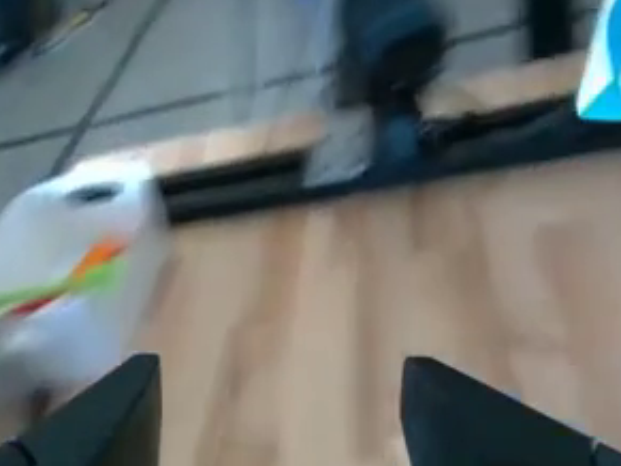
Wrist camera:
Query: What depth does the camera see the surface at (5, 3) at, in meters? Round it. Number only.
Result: 3.87
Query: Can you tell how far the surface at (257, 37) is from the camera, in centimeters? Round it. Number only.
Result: 329
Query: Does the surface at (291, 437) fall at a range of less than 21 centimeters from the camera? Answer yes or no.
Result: no
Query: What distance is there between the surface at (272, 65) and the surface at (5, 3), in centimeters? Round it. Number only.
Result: 193
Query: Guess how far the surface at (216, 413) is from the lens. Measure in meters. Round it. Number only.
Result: 0.47
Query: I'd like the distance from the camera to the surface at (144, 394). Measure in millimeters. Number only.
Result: 88
